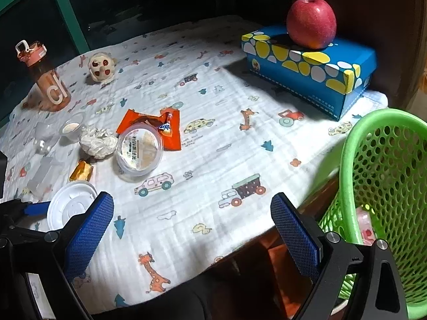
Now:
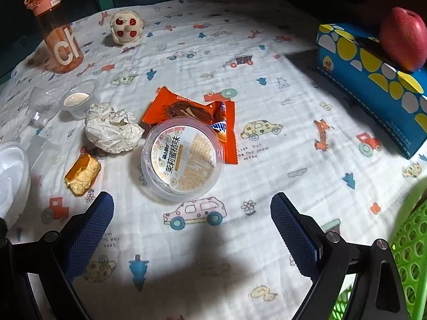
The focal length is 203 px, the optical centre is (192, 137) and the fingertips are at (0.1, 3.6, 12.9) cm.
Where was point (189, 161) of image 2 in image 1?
[144, 149]
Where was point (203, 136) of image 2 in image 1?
[149, 132]
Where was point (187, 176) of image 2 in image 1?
[144, 160]
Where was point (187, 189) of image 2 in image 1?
[145, 167]
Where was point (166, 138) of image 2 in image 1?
[129, 138]
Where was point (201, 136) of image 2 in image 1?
[148, 133]
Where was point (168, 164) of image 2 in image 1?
[133, 155]
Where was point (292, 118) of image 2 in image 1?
[223, 113]
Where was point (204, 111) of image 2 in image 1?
[157, 120]
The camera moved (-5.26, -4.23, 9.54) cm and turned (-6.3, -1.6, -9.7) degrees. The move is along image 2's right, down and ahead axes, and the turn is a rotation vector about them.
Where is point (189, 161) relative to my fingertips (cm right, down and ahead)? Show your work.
In image 1: (144, 149)
Lens distortion: small
Corrected for the turn = (144, 149) rotated by (6.3, 1.6, 9.7) degrees = (150, 119)
Disparity in y = 119 - 161 = -42 px
Pixels from centre = 119 - 137 = -18 px
Depth = (focal length * move down - pixels from centre * move ahead) / disparity = (203 * (-4.23) - (-18) * 9.54) / (-42) = (-858.69 - (-171.72)) / (-42) = -686.97 / (-42) = 16.4 cm
Right of the camera = (x - centre x) * depth / focal length = (189 - 192) * 16.4 / 203 = -0.2 cm
Down from the camera = (y - centre y) * depth / focal length = (161 - 137) * 16.4 / 203 = 1.9 cm
From the fingertips = (right, down, depth) - fingertips = (-0.2, 1.9, 16.4) - (0.1, 3.6, 12.9) = (-0.3, -1.7, 3.5) cm
Between the fingers? no
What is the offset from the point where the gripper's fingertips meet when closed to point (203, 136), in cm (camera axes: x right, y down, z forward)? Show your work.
In image 1: (149, 132)
Lens distortion: small
Corrected for the turn = (149, 132) rotated by (6.3, 1.6, 9.7) degrees = (158, 103)
Disparity in x = 158 - 203 = -45 px
Pixels from centre = 158 - 192 = -34 px
Depth = (focal length * move right - pixels from centre * move ahead) / disparity = (203 * (-5.26) - (-34) * 9.54) / (-45) = (-1067.78 - (-324.36)) / (-45) = -743.42 / (-45) = 16.5 cm
Right of the camera = (x - centre x) * depth / focal length = (203 - 192) * 16.5 / 203 = 0.9 cm
Down from the camera = (y - centre y) * depth / focal length = (136 - 137) * 16.5 / 203 = -0.1 cm
From the fingertips = (right, down, depth) - fingertips = (0.9, -0.1, 16.5) - (0.1, 3.6, 12.9) = (0.8, -3.7, 3.6) cm
Between the fingers? no
